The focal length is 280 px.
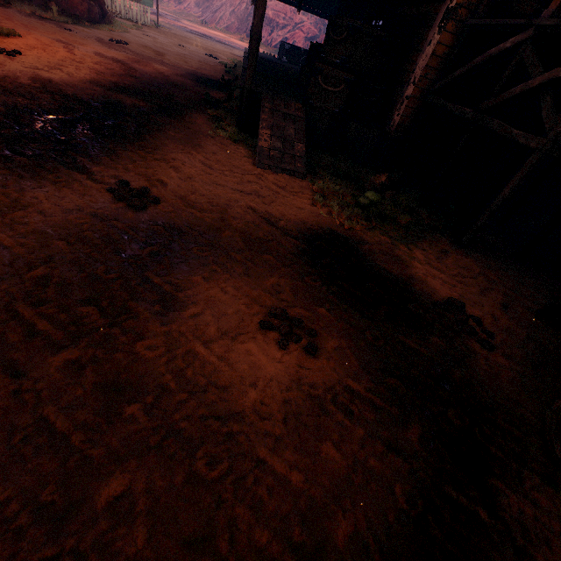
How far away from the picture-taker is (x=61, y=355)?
6.69 ft

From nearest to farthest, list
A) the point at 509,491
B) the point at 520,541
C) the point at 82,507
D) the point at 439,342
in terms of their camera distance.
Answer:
the point at 82,507, the point at 520,541, the point at 509,491, the point at 439,342

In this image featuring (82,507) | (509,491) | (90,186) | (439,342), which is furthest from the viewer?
(90,186)

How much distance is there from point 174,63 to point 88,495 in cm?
1511

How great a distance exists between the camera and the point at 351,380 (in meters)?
2.53

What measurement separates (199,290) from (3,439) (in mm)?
1684

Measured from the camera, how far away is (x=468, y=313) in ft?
12.6

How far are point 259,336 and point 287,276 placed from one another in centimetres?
101

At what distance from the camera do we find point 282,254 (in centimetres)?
374

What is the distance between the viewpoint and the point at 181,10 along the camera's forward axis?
155 ft

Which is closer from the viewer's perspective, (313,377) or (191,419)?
(191,419)

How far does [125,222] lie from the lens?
3.37 meters

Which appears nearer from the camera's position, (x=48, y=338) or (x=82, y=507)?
(x=82, y=507)

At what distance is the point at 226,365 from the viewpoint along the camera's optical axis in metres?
2.34

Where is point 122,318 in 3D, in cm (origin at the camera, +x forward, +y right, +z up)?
(240, -135, -33)

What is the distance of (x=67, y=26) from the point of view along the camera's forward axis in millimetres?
11570

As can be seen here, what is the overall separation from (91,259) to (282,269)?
2.03m

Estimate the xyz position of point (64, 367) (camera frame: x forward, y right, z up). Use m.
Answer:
(2.00, -1.54, -0.62)

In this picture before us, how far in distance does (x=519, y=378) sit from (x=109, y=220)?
16.6ft

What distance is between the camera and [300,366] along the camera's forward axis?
253cm

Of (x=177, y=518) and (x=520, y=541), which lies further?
(x=520, y=541)

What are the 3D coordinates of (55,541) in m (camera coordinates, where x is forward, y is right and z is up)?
(1.39, -1.12, -1.30)

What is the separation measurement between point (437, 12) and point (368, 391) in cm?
824
